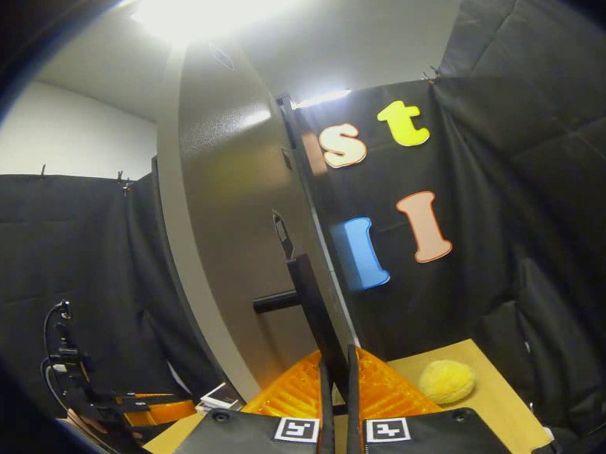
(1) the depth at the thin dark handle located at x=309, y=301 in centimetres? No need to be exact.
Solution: It's 11 centimeters away.
